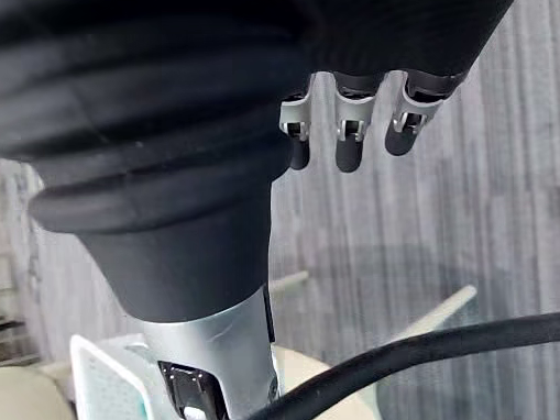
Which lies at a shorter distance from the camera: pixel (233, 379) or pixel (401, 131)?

Pixel (233, 379).

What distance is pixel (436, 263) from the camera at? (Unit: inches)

25.0 inches.

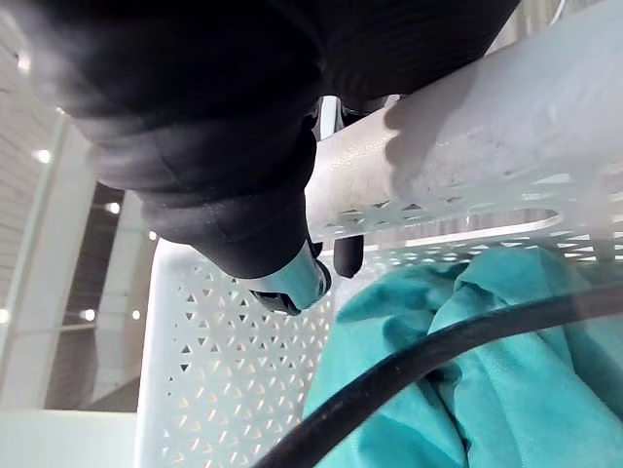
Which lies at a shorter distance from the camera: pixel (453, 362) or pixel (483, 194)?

Pixel (483, 194).

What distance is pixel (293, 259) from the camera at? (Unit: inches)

3.1 inches.

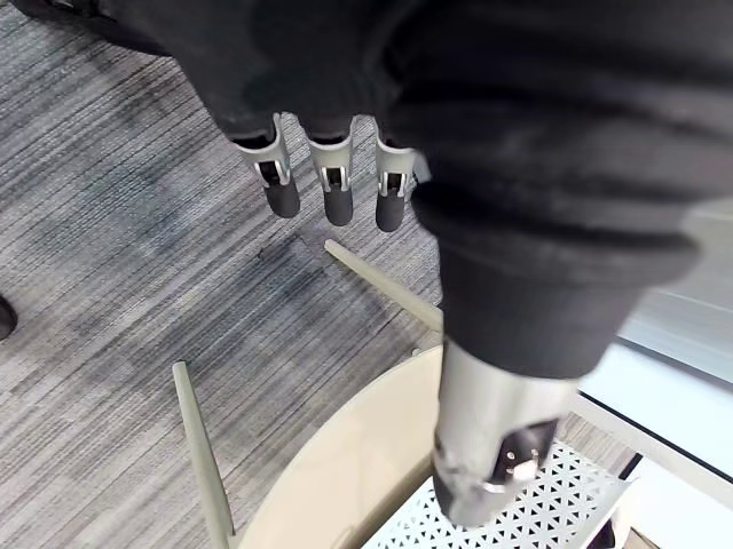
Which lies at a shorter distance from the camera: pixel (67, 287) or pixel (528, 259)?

Pixel (528, 259).

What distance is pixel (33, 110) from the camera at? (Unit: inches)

16.3 inches.

